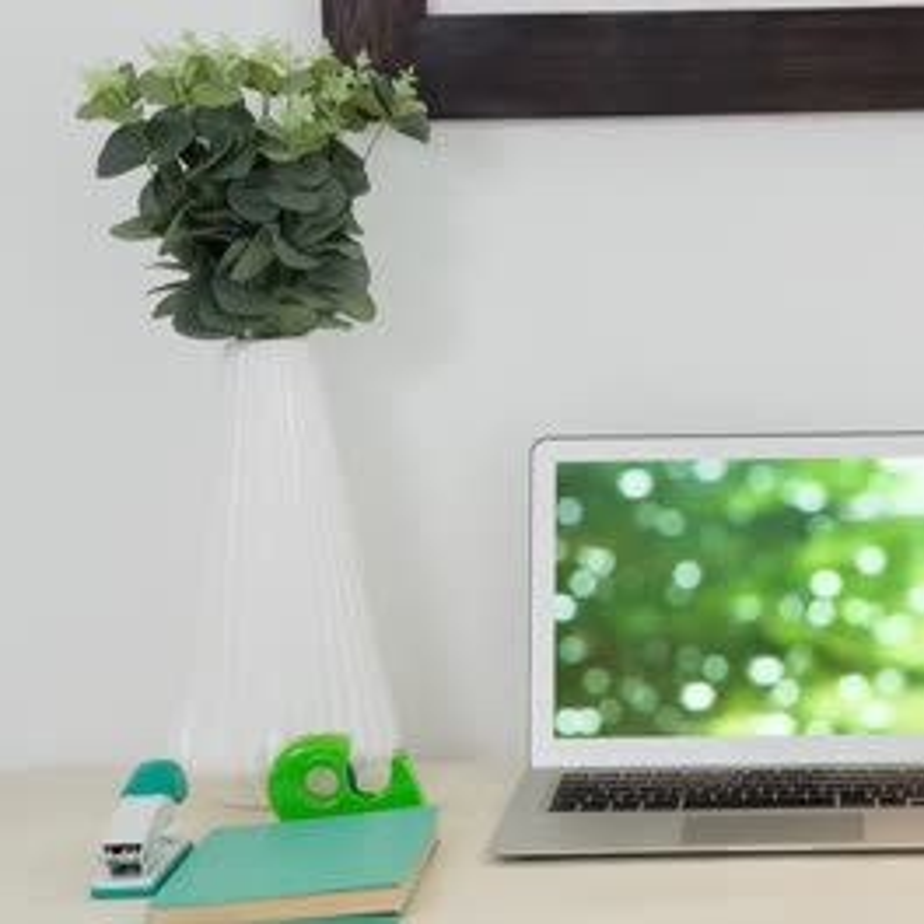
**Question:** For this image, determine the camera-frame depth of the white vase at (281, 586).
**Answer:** approximately 221.2 centimeters

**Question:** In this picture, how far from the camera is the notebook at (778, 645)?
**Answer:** approximately 225.8 centimeters

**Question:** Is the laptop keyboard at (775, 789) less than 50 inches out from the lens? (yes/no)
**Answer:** no

